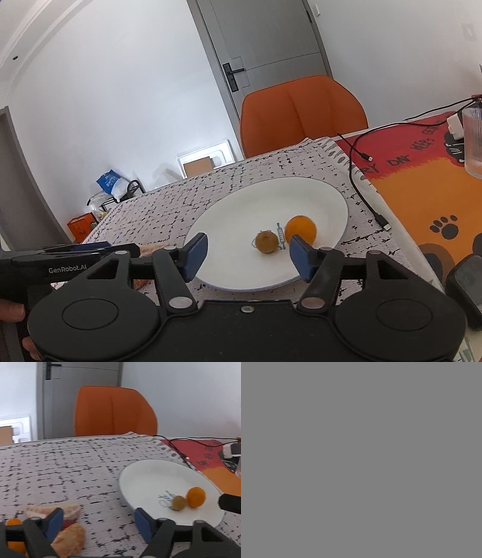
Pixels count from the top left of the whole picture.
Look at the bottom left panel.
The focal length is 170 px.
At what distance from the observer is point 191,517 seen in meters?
0.269

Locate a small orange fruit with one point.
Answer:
(14,521)

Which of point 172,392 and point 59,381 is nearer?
point 172,392

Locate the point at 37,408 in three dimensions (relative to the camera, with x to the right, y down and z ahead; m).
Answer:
(-0.779, -0.512, 1.429)

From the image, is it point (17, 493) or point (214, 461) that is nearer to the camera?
point (17, 493)

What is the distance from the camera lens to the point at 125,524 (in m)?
0.243

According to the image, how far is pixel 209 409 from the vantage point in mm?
869

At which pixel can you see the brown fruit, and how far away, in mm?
[179, 502], 274 mm

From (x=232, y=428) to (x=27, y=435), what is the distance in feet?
5.526

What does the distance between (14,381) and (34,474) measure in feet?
4.658

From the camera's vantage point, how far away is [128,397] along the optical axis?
865mm

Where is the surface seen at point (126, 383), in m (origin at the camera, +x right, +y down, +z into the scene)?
(0.078, -0.791, 1.631)

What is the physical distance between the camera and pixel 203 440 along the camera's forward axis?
29.61 inches

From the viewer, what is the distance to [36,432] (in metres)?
1.530

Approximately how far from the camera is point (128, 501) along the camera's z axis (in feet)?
0.773

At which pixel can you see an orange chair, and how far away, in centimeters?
[112, 409], 83.6 centimeters

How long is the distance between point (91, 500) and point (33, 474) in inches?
5.41

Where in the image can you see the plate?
(147,478)

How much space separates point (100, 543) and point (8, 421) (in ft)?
5.258

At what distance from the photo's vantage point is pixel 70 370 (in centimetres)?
141.6

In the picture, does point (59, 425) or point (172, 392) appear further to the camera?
point (59, 425)
